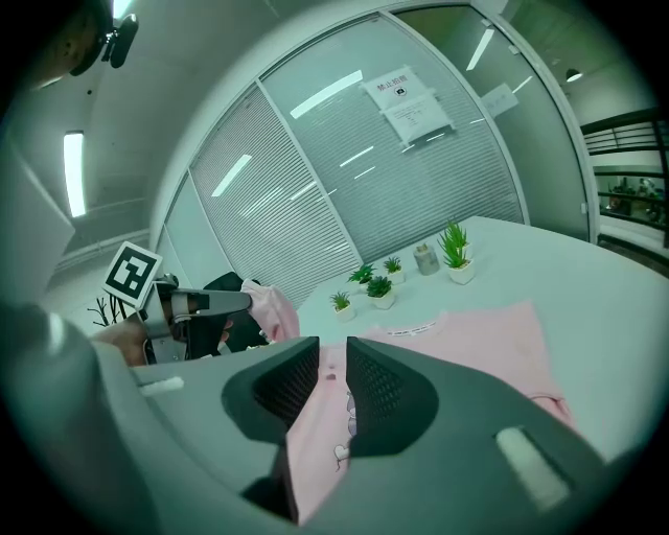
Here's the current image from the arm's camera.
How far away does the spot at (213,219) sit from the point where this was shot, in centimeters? roughly 124.3 cm
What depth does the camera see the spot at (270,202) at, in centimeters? roughly 103.1 cm
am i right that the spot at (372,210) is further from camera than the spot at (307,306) yep
